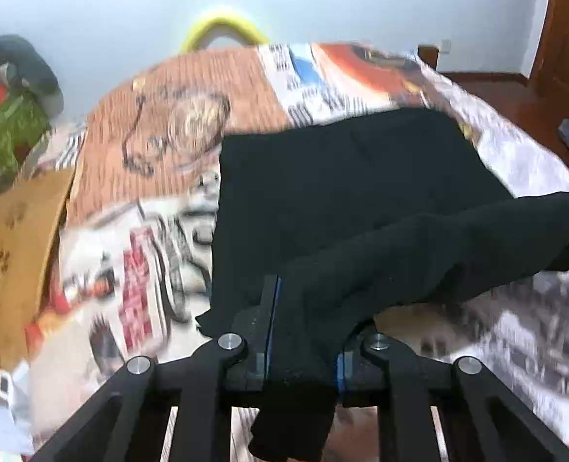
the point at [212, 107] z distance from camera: 49 cm
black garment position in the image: [352, 197]
